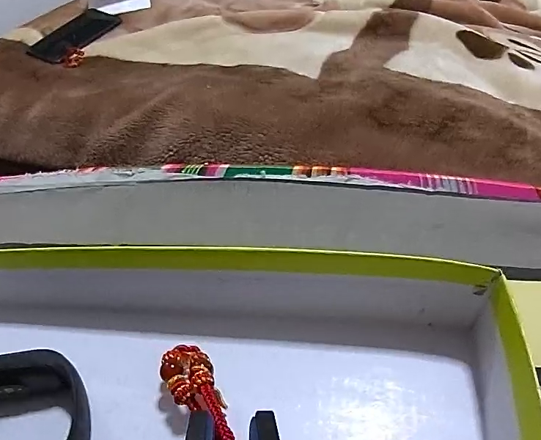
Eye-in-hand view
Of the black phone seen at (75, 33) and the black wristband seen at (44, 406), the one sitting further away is the black phone.
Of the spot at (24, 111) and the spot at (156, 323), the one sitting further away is the spot at (24, 111).
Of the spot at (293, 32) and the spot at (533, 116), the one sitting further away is the spot at (293, 32).
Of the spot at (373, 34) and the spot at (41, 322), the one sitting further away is the spot at (373, 34).
